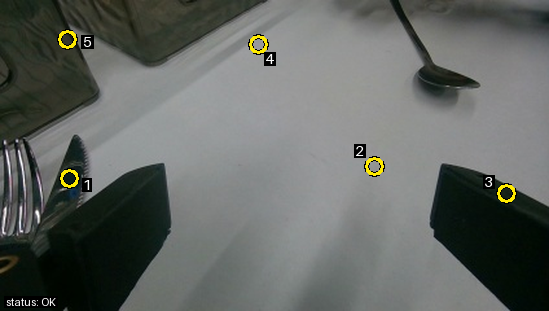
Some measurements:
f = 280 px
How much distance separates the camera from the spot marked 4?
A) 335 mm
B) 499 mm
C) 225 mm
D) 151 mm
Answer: C
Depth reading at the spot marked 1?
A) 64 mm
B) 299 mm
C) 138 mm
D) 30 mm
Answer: C
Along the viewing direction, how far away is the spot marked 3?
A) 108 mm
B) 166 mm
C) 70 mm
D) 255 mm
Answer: C
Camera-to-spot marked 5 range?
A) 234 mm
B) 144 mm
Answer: B
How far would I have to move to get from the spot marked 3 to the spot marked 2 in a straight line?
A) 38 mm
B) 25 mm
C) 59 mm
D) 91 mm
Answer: D
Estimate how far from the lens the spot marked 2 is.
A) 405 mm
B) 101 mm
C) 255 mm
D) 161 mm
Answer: D
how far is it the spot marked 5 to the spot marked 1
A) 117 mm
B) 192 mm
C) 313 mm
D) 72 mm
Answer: D
